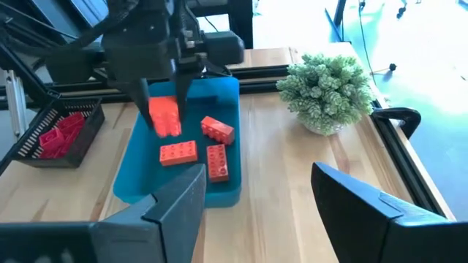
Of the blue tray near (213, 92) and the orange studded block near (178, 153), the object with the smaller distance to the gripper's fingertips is the orange studded block.
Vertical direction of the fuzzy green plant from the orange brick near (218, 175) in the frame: up
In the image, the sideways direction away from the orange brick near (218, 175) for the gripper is right.
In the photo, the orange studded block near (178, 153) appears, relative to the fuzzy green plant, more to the left.
